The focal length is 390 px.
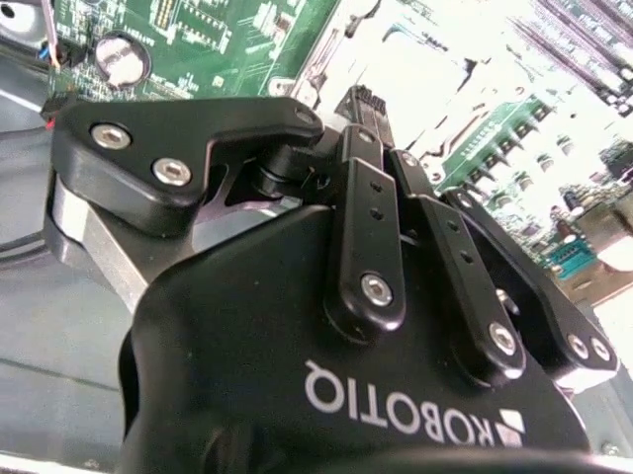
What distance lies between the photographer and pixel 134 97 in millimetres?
183

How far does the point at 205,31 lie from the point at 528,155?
157 mm

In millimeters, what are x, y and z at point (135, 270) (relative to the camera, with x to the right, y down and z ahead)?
(-35, 7, 77)

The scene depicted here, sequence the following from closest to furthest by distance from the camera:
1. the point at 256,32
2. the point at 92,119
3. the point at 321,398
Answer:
the point at 321,398 → the point at 92,119 → the point at 256,32

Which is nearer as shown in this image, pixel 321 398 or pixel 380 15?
pixel 321 398

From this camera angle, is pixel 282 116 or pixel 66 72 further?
pixel 66 72

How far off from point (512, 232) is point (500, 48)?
98 millimetres

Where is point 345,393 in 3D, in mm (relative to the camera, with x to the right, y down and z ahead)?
(5, 26, 64)

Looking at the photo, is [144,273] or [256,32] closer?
[144,273]

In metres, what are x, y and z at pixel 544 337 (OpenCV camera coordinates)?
(0.059, 0.027, 0.101)

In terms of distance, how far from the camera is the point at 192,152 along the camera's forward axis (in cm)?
9.0

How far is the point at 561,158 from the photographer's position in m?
0.187

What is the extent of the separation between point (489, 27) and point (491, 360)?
0.140 meters

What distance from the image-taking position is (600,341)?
10.6 cm

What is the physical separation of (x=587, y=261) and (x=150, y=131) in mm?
233

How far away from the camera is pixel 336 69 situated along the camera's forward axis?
0.167 meters

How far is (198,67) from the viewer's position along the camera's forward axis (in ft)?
0.577

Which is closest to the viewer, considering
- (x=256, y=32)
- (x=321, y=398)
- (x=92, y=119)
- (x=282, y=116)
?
(x=321, y=398)

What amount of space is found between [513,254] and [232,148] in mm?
89

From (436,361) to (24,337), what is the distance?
122mm

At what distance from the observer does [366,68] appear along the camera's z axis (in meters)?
0.162

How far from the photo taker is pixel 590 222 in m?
0.207

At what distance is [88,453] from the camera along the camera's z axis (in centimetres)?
10.9
